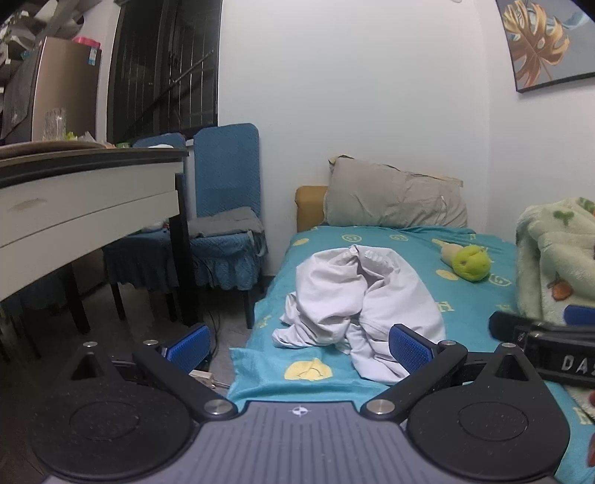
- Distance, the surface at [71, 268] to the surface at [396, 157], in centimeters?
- 173.9 centimeters
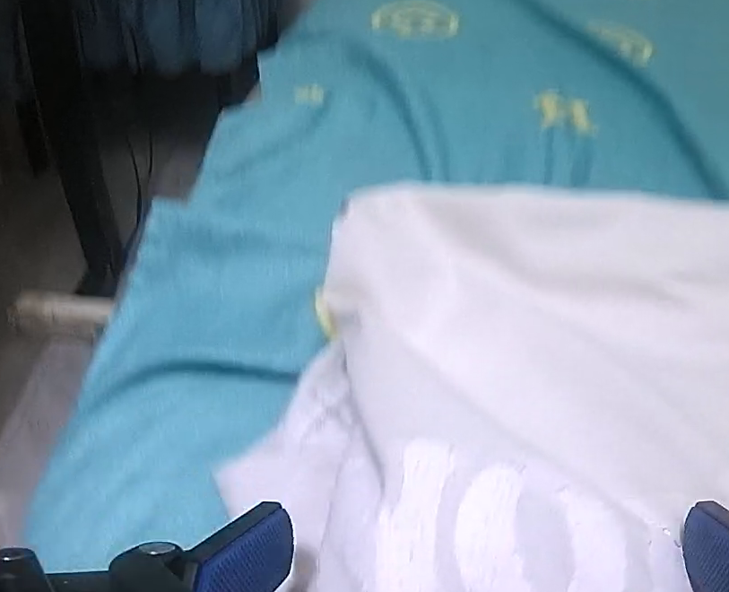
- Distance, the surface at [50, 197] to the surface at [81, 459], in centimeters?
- 99.2 centimeters
